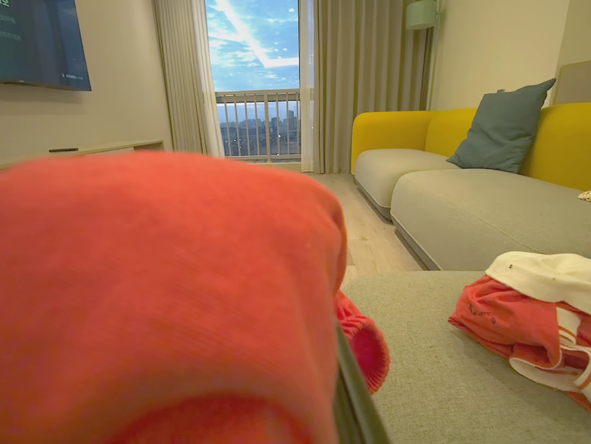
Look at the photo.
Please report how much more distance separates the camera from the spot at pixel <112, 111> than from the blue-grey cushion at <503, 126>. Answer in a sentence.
It's 3.2 feet farther away.
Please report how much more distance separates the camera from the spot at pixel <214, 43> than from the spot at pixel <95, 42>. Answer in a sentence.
It's 4.3 feet farther away.
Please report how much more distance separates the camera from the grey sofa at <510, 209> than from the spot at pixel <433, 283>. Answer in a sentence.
It's 1.3 feet farther away.
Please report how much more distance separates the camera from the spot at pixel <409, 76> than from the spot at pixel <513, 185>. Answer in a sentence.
It's 7.7 feet farther away.
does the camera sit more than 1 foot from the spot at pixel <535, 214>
Yes.
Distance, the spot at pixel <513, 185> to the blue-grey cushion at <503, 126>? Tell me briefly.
Close to 1.6 feet.
